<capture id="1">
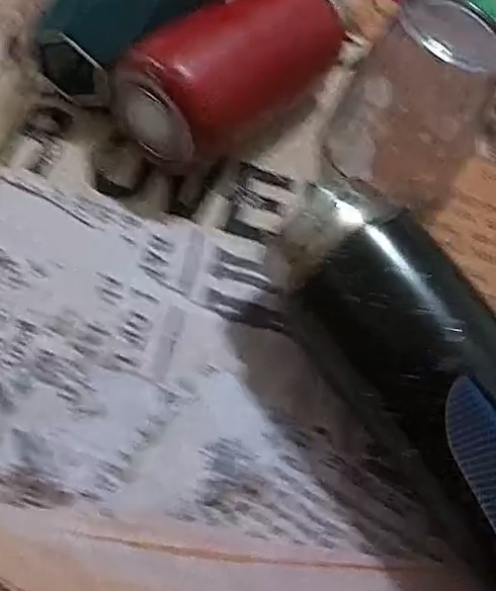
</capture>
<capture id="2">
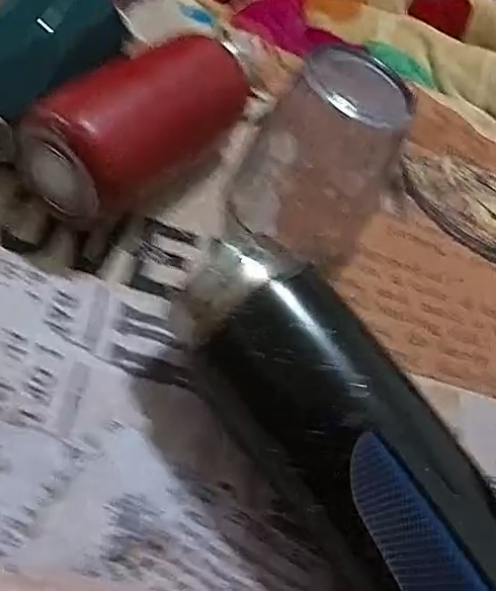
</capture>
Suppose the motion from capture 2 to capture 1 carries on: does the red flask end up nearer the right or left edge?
right
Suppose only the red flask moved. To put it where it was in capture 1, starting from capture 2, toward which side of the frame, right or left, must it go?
right
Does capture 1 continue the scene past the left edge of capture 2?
yes
